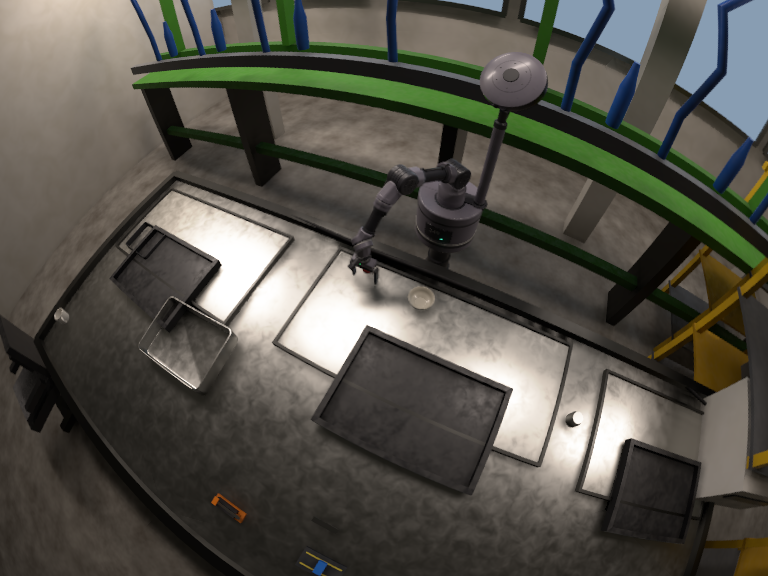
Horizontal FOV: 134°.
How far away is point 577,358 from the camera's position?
1.404 meters

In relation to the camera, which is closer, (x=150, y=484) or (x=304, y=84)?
(x=150, y=484)

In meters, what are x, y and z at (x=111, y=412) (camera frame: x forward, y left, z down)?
(1.200, 1.418, 0.648)

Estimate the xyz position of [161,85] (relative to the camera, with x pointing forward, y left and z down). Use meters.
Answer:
(2.525, 2.445, -2.225)

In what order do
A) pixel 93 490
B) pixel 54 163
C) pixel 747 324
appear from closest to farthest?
pixel 747 324, pixel 93 490, pixel 54 163

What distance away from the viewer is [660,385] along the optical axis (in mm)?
1291

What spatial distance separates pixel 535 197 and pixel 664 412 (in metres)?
2.662

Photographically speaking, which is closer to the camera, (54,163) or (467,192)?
(467,192)

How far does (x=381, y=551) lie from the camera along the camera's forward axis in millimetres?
978

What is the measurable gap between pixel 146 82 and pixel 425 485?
180.65 inches

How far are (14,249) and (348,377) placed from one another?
485.5cm

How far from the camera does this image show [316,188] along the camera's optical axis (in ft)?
10.744

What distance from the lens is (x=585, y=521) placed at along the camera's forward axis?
98.1 centimetres

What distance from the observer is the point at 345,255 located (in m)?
1.703

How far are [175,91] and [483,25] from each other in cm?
455.6

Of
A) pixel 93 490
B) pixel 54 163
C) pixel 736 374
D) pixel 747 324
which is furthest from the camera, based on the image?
pixel 54 163

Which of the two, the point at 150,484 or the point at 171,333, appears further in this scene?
the point at 171,333

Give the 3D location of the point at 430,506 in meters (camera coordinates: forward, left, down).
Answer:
(1.079, -0.182, 0.857)

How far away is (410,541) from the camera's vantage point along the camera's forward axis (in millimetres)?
1001

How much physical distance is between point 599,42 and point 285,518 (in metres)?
4.391

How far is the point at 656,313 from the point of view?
97.65 inches

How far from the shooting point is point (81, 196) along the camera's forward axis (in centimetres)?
309.6

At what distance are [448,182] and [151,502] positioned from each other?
196.3cm
